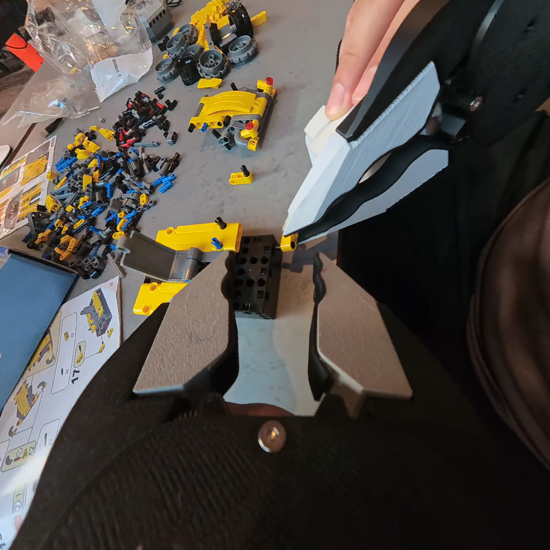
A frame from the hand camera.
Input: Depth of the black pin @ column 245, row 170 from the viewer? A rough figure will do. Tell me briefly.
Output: The black pin @ column 245, row 170 sits 21 cm from the camera.
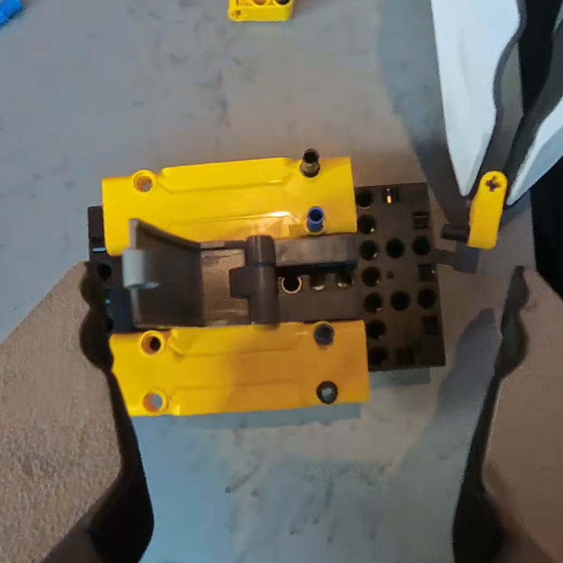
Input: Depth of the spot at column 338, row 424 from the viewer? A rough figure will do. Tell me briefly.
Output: The spot at column 338, row 424 sits 17 cm from the camera.
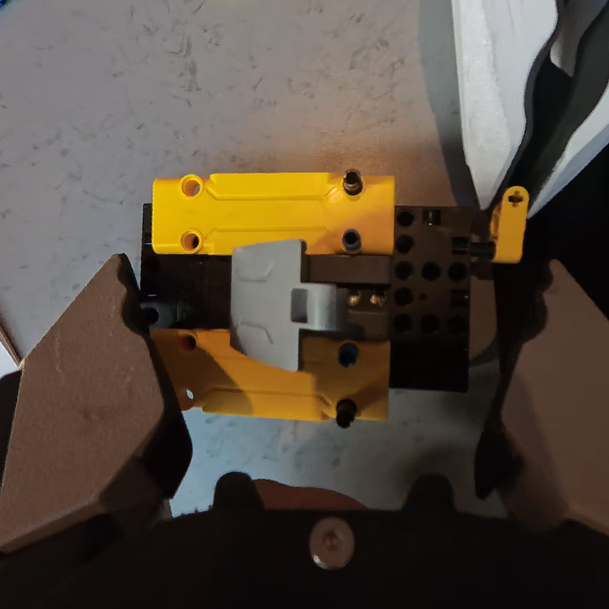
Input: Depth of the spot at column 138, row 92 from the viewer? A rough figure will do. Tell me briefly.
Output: The spot at column 138, row 92 sits 15 cm from the camera.
